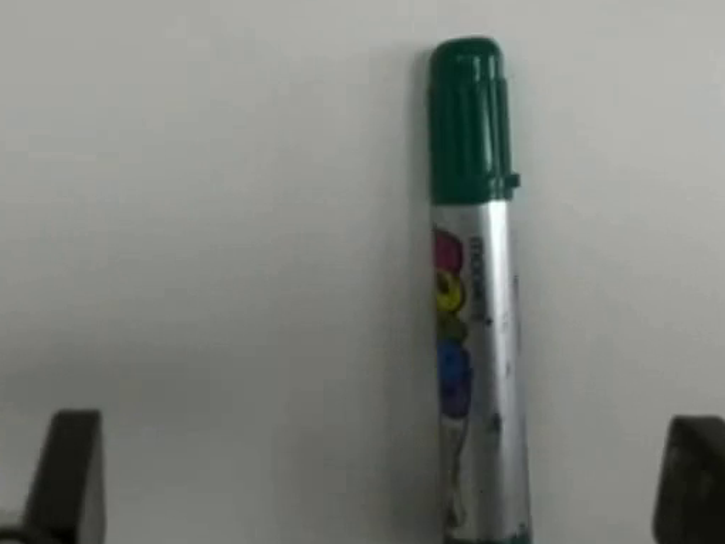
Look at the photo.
10 centimeters — is the surface at (x=474, y=317) closer than that to the camera?

nope

Camera-to-marker located at (x=480, y=351) range? No need to be exact. Tell me briefly.

I'd say 23 centimeters.

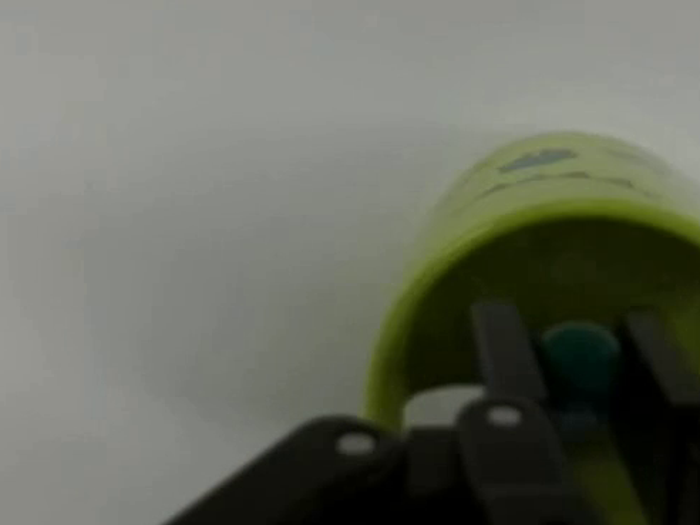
43 centimeters — is the surface at (x=138, y=157) closer than that to the camera?

yep

Camera-to-surface at (x=262, y=342) range? No need to be exact. Tell me briefly.

I'd say 30 centimeters.

